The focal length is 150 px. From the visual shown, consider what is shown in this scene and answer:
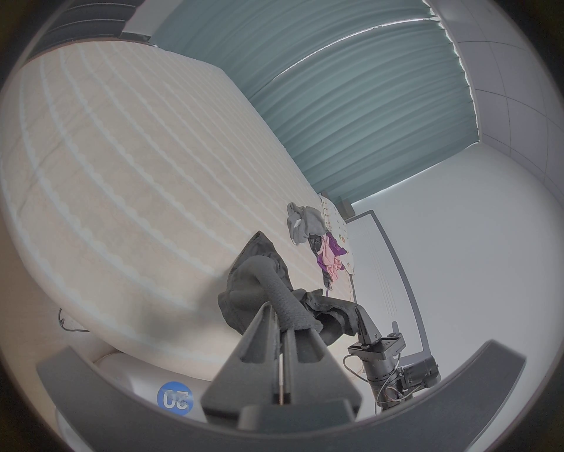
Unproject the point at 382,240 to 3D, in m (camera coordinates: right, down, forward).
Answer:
(0.948, 0.137, 1.259)

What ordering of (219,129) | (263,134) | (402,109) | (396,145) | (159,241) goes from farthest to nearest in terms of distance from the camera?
1. (396,145)
2. (402,109)
3. (263,134)
4. (219,129)
5. (159,241)

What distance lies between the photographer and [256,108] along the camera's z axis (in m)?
1.31

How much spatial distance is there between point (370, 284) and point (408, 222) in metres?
0.72

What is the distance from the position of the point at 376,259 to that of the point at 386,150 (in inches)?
48.00

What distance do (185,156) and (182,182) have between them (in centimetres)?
8.4

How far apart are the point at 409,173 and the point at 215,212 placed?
7.249ft

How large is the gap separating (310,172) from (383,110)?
106.8cm

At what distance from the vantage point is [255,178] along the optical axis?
57.9 centimetres

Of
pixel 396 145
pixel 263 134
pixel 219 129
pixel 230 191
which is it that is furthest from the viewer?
pixel 396 145

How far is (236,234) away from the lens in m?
0.38

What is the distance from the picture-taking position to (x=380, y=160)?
149.6cm

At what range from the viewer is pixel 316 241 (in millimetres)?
794

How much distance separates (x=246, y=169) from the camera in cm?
54.5

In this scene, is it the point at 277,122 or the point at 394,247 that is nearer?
the point at 394,247

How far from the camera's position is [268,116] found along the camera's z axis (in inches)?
53.57

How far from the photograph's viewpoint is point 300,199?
0.95 m

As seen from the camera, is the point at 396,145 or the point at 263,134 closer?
the point at 263,134

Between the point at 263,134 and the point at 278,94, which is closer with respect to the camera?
the point at 263,134

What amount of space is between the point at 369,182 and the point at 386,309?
4.767 ft

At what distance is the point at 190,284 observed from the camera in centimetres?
23.2

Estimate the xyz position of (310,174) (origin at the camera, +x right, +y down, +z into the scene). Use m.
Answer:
(0.342, -0.614, 1.750)

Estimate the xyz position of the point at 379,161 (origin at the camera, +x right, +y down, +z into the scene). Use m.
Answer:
(1.144, -0.746, 1.505)
